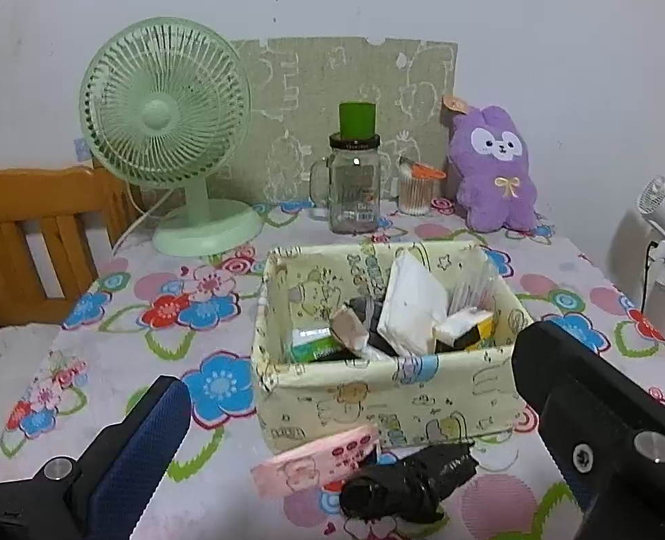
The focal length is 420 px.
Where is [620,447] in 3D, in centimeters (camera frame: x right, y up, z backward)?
(4.1, -2.6, -4.7)

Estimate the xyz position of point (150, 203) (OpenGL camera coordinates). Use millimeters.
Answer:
(-338, 120, -721)

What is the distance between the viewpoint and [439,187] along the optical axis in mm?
744

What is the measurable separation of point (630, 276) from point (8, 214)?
1.45 meters

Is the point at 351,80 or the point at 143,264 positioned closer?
the point at 143,264

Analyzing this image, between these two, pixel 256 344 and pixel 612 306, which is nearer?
pixel 256 344

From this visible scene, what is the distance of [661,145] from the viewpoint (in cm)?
71.4

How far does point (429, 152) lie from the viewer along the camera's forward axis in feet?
2.35

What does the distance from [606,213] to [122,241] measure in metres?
0.98

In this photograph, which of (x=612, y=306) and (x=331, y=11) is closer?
(x=612, y=306)

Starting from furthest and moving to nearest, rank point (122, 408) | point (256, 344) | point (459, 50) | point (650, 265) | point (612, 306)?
point (650, 265)
point (459, 50)
point (612, 306)
point (122, 408)
point (256, 344)

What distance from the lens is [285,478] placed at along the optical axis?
0.26 meters

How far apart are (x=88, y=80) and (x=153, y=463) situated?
1.590 ft

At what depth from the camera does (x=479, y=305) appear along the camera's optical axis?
12.97 inches

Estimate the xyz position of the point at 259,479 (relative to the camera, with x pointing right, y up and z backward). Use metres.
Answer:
(-0.051, -0.141, -0.257)

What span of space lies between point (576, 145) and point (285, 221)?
1.932ft

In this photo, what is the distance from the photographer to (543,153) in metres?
0.72

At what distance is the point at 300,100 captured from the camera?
2.158 feet

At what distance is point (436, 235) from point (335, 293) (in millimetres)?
281

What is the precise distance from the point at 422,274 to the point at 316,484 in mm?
198

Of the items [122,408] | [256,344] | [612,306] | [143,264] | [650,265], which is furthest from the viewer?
[650,265]

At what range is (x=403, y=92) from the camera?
0.66 meters

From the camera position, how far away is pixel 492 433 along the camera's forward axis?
1.012 feet
